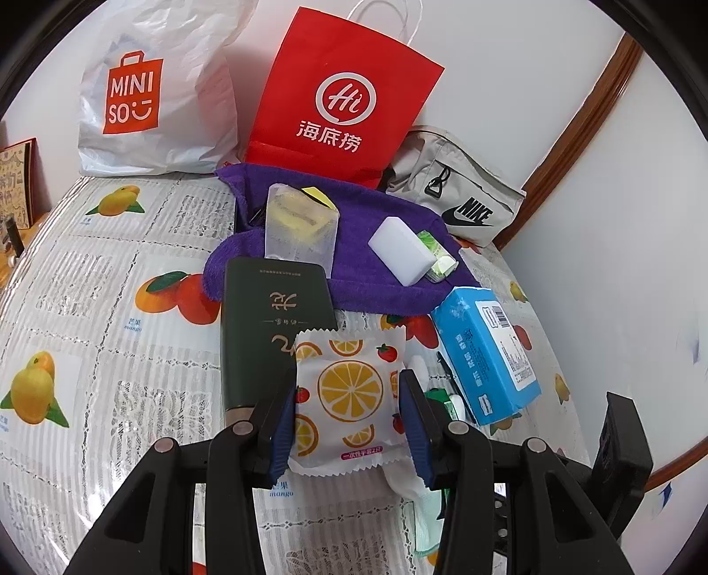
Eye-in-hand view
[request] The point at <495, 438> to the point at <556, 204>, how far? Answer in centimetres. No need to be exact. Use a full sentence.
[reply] The point at <495, 438> and the point at <556, 204> sit about 68 centimetres from each other.
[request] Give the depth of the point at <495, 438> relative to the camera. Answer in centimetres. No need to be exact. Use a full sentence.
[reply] Relative to the camera, the point at <495, 438> sits at a depth of 26 centimetres.
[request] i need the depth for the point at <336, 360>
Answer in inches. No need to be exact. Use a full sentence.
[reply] Looking through the camera, the point at <336, 360> is about 5 inches away.
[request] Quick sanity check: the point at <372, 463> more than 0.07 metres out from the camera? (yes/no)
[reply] Yes.
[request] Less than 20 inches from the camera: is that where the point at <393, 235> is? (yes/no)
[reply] Yes.
